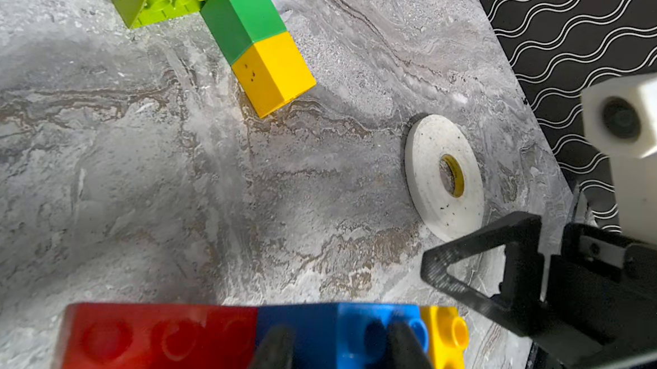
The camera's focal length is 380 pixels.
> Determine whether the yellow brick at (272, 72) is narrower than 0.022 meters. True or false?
false
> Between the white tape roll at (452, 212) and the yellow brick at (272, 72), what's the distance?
approx. 0.211 meters
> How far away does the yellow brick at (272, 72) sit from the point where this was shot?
approx. 0.222 meters
